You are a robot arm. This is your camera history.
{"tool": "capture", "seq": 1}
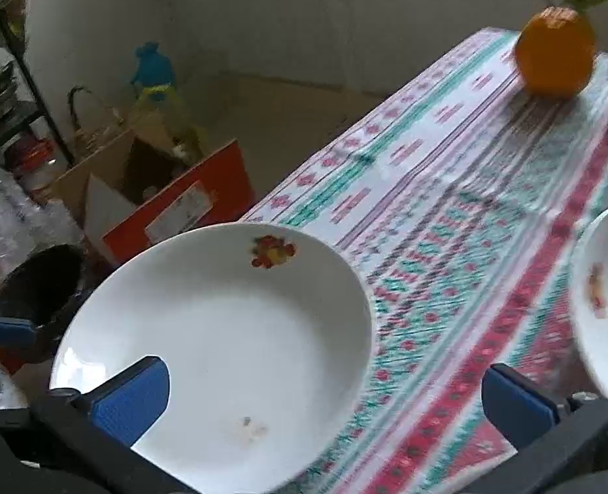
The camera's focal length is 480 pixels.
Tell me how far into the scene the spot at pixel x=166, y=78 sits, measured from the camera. 158.9 centimeters.
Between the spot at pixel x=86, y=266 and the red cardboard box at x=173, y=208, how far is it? 20.5 centimeters.
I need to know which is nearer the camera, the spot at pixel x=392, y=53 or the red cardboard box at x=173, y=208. The red cardboard box at x=173, y=208.
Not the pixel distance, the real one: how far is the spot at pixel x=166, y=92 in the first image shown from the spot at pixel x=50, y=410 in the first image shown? 127.6 centimeters.
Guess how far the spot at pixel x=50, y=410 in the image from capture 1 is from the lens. 8.1 centimeters.
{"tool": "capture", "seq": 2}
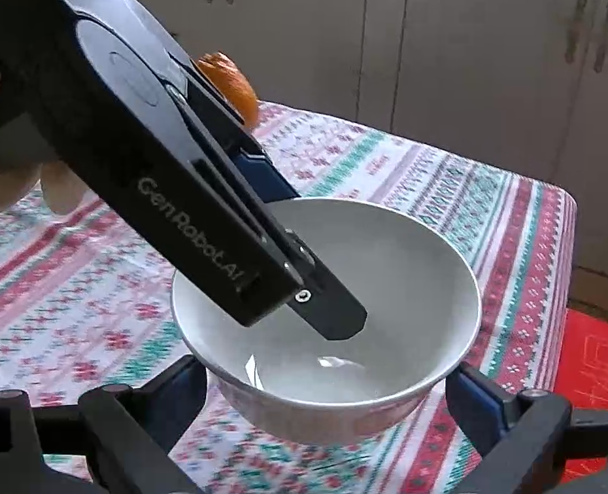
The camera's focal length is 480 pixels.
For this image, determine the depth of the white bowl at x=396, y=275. 18.1 centimeters.
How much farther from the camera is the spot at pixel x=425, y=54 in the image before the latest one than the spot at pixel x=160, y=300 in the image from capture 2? 88.1 centimeters.
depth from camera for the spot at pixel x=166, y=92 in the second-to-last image 123.2 centimeters.
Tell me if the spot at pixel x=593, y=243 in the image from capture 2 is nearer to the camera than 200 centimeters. Yes.
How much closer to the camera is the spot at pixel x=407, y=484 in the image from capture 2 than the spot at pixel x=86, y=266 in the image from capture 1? 63.6 centimeters.
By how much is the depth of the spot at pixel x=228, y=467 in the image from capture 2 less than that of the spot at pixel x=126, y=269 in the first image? 8.2 centimeters.
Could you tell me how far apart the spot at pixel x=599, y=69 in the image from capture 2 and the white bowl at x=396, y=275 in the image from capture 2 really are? 87.6 centimeters.
